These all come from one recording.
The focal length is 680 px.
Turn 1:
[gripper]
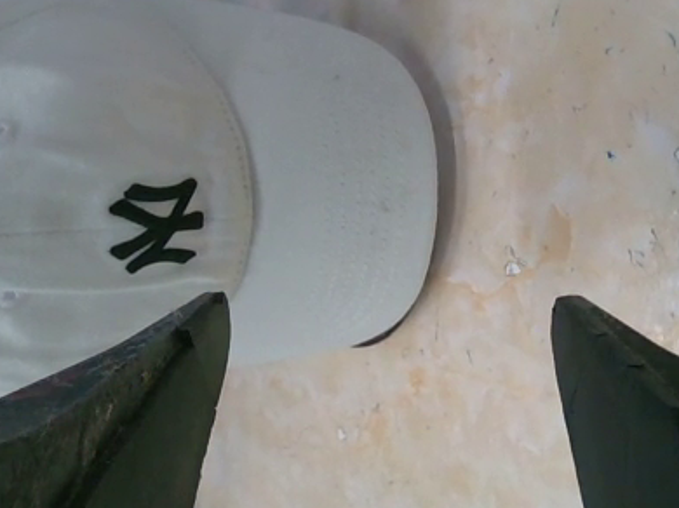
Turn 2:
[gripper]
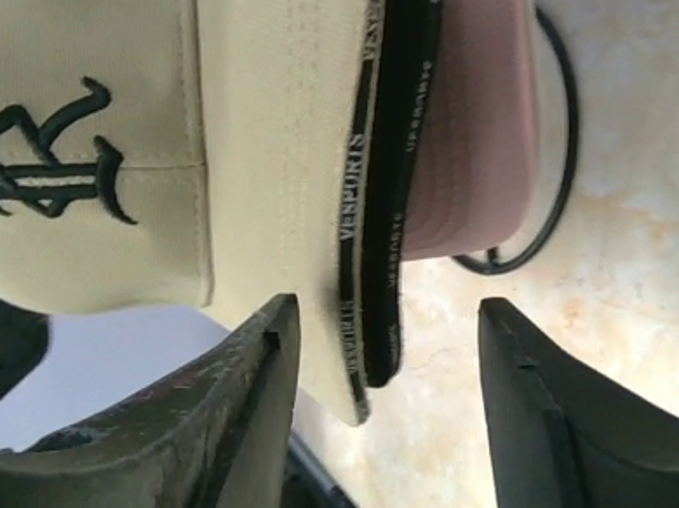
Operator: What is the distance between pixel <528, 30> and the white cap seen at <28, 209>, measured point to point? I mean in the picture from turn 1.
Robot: About 18.3 centimeters.
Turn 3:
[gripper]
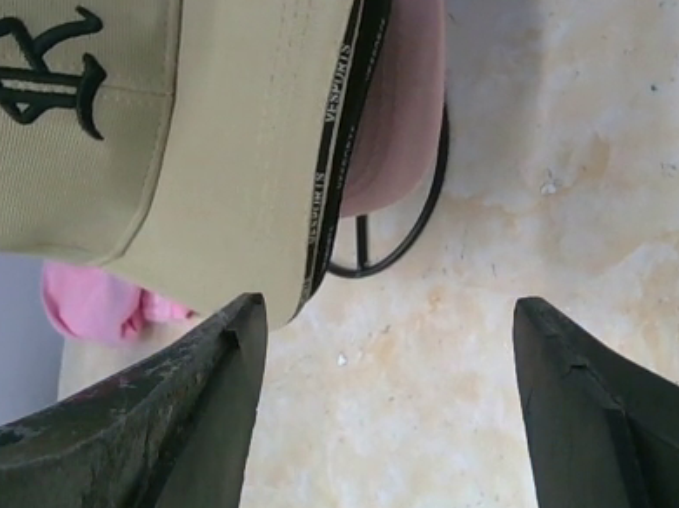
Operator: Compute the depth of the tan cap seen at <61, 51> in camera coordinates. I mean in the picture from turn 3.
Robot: About 22.6 centimeters.
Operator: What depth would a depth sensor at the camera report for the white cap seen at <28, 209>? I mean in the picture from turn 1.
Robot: About 21.9 centimeters.
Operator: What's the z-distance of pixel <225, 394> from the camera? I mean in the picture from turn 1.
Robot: About 53.5 centimeters.
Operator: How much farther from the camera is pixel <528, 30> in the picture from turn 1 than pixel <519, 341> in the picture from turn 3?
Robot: 10.8 centimeters.
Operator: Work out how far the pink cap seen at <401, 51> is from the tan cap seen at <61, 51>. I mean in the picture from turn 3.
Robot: About 11.1 centimeters.
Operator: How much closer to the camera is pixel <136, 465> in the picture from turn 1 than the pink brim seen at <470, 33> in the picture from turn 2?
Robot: 6.6 centimeters.
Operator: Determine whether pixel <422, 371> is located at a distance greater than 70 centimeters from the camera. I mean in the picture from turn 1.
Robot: No.
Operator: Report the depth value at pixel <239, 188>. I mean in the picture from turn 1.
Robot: About 25.7 centimeters.
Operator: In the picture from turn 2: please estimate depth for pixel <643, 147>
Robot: About 24.8 centimeters.
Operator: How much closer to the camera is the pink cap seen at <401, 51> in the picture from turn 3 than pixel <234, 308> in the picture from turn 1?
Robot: 4.7 centimeters.
